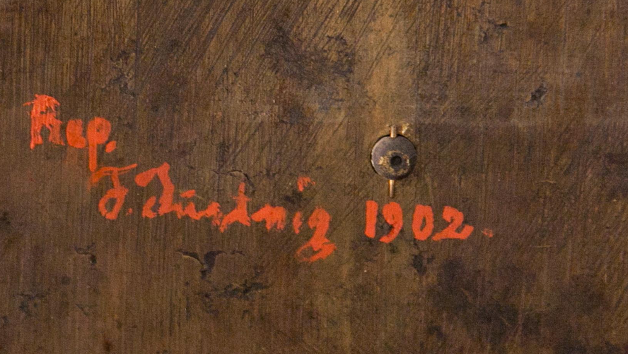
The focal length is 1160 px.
The metal screw at (393, 157) closer than 0.4 m to the lens?
Yes
how far apart the metal screw at (393, 157) and the spot at pixel (245, 146)
0.031 m
Can you tell how far the spot at pixel (116, 117) is from the camera?
0.244 m
how far away is the spot at pixel (245, 146) from the camera in this shot
0.245 m
At what distance from the camera does the spot at pixel (535, 350) appear?
0.247 m
What is the Euclidean distance between the spot at pixel (241, 283) and the spot at pixel (116, 117)?
0.044 m
Find the depth of the spot at pixel (241, 283).
0.246 m
